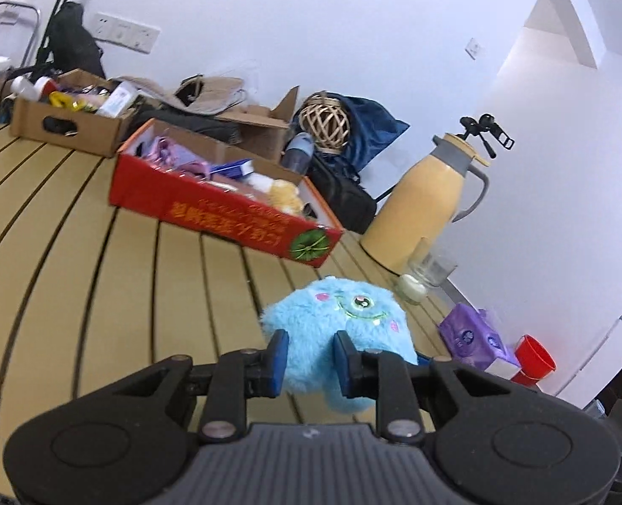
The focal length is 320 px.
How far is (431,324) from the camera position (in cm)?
52.5

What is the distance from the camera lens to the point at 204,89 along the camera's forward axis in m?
0.688

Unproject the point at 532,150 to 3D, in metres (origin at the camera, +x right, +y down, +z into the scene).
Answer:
(1.559, -0.731, 1.748)

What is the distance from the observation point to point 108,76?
762mm

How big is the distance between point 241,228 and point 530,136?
228.7cm

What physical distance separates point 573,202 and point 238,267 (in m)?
2.109

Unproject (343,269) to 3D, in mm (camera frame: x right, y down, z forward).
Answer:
(54, 28, 526)

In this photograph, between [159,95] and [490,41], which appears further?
[490,41]

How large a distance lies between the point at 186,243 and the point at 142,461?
0.345 metres

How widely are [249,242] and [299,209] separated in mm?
138

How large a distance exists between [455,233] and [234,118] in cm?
204.1

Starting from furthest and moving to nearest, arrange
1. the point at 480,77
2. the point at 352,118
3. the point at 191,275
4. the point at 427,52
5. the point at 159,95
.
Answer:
the point at 480,77 > the point at 427,52 > the point at 352,118 > the point at 159,95 > the point at 191,275

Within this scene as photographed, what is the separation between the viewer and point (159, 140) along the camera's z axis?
1.376 ft

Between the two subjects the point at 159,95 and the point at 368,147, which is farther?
the point at 368,147

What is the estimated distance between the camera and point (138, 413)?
0.191 ft

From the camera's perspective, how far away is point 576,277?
1449 millimetres

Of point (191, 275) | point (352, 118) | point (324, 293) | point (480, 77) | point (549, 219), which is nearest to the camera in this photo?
point (324, 293)

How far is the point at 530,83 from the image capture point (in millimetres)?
1686

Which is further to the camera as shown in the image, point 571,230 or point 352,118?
point 571,230

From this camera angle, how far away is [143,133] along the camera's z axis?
16.60 inches

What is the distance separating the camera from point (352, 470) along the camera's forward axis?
4.7 cm

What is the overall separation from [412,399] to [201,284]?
284 mm

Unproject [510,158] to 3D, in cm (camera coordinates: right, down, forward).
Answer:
(144.8, -69.1, 189.4)
